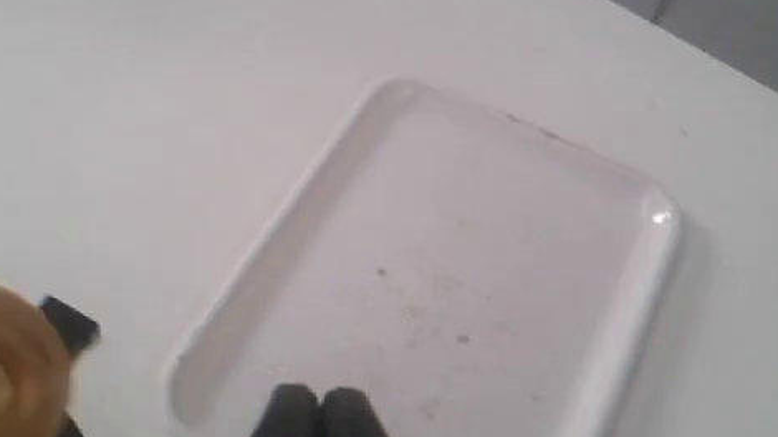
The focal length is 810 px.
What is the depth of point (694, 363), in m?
0.419
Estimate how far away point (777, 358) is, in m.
0.424
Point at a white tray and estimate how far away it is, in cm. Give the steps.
Location: (462, 265)
Edge pixels: (253, 249), (619, 392)
Span in the image = √((619 - 253)² + (392 - 249)²) = 393 px
True span ≈ 19.6 cm
Distance = focal length · true span / span in the image = 810 · 19.6 / 393 = 40.4 cm
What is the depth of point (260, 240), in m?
0.429
